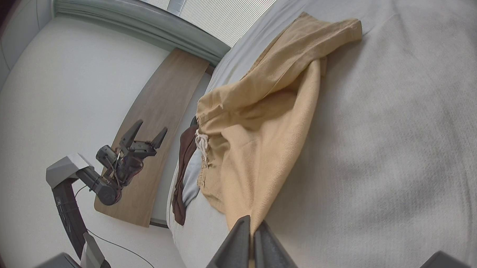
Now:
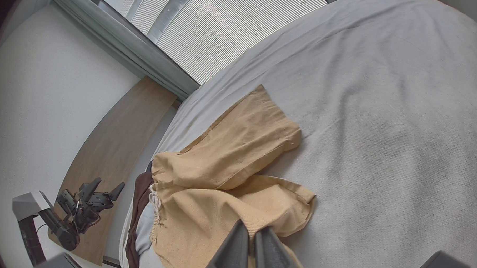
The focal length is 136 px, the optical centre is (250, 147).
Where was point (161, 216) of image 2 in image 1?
[209, 158]
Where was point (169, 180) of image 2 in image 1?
[216, 107]
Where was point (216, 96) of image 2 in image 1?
[254, 43]
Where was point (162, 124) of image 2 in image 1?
[199, 90]
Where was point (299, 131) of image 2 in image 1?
[359, 22]
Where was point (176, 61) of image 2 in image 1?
[203, 27]
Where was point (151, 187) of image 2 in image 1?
[197, 132]
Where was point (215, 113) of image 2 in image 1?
[256, 54]
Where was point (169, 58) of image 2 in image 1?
[195, 26]
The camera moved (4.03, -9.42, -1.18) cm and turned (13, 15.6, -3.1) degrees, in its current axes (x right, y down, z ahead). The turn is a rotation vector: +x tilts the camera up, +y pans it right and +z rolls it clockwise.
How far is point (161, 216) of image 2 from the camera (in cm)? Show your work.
In image 1: (209, 158)
Lens distortion: too large to triangulate
Depth ≈ 30.9 cm
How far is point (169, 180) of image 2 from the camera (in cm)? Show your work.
In image 1: (216, 107)
Lens distortion: too large to triangulate
Depth ≈ 26.2 cm
